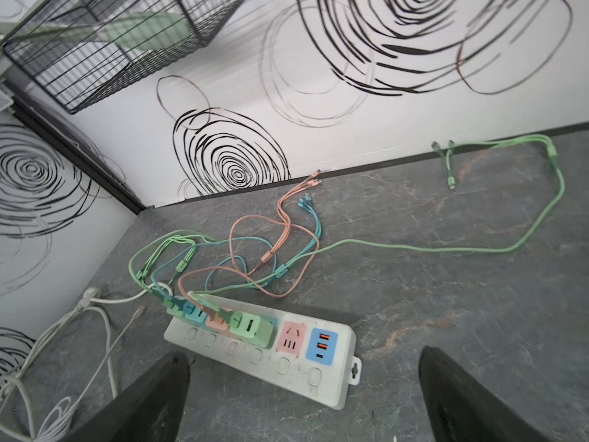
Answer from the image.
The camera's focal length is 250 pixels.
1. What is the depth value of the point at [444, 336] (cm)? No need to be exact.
Roughly 27 centimeters from the viewpoint.
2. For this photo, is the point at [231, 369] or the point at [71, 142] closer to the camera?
The point at [231, 369] is nearer.
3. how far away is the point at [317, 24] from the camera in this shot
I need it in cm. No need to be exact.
Depth: 37 centimeters.
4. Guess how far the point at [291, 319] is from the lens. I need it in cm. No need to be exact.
Approximately 33 centimeters.
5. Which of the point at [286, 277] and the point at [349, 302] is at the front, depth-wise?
Should be the point at [349, 302].
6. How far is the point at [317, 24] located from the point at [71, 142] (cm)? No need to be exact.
74 centimeters or so.
